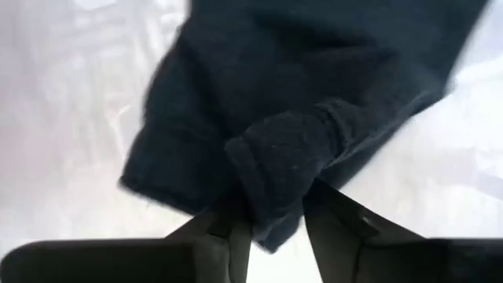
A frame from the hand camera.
How far ahead of the fingertips is the navy garment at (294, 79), measured along the gripper's pointing direction?
A: 5.5 centimetres B: 3.8 centimetres
A
What left-right and up-down translation of the end effector aligns it with the navy garment, leaving depth alone?
A: right: 1.3 centimetres / down: 4.0 centimetres B: right: 1.3 centimetres / up: 4.0 centimetres
B
